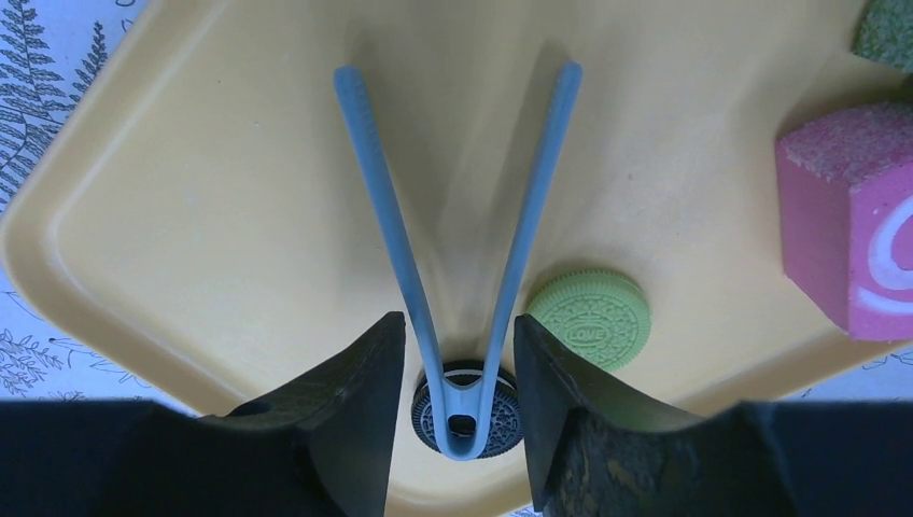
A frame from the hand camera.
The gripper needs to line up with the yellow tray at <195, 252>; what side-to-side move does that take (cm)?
Left: 9.0 cm

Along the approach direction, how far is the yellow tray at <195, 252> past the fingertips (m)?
0.022 m

